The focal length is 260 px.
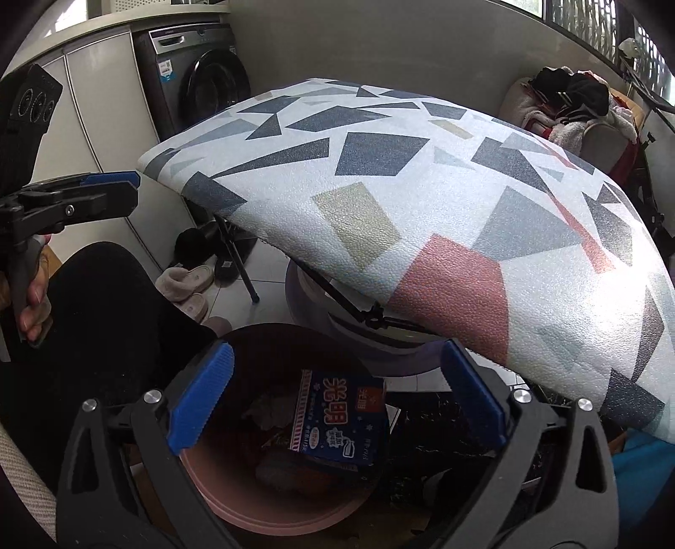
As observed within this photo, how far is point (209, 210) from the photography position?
0.799 ft

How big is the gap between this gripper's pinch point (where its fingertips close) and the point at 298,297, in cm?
43.8

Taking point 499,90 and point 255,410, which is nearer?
point 255,410

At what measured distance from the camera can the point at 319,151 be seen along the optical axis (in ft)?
0.94

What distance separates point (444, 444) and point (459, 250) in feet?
1.81

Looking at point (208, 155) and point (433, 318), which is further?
point (208, 155)

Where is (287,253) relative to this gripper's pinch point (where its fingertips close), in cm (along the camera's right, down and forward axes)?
(-4.0, -5.1, 7.1)

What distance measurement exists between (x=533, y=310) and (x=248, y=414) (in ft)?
1.42

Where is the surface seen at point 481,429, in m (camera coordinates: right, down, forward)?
(0.050, 0.055, 0.068)

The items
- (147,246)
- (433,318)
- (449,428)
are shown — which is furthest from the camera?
(147,246)

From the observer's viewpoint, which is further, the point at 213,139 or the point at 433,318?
the point at 213,139

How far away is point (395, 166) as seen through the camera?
258 mm

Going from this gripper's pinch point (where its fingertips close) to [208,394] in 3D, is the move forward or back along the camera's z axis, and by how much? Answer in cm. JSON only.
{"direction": "back", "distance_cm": 4.6}

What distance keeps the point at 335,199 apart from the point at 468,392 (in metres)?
0.18

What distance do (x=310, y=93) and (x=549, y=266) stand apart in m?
0.60

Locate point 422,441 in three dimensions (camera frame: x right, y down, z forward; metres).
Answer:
(0.199, 0.399, 0.495)

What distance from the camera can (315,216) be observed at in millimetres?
207

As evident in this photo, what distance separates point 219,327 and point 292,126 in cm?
57.2

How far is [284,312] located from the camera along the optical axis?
2.377 feet

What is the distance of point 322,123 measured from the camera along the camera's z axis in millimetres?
355

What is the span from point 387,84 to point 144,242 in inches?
49.50

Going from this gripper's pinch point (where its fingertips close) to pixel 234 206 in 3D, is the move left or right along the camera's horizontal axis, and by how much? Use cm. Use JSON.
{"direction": "left", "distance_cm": 10.0}

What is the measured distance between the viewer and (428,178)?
0.24 m

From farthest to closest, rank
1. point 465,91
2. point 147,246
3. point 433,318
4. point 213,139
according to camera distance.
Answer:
point 465,91 → point 147,246 → point 213,139 → point 433,318

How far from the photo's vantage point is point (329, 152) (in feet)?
0.93

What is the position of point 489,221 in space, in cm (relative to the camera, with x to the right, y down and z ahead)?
(13.3, -4.4, 19.8)

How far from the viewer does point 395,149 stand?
28.6 cm
